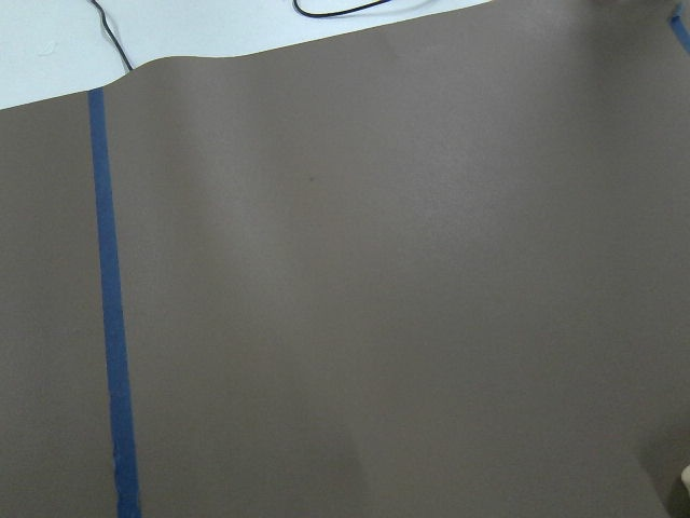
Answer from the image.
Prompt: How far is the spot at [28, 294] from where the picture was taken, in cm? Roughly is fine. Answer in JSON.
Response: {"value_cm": 27}

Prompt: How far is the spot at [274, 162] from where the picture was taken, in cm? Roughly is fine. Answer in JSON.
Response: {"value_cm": 30}

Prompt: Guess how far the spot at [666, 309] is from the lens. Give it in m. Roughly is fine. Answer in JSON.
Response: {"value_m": 0.25}

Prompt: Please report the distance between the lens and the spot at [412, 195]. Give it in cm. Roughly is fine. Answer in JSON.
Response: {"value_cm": 29}

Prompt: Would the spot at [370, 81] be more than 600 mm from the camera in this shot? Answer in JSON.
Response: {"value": false}

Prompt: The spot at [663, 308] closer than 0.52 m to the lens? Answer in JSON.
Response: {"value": true}

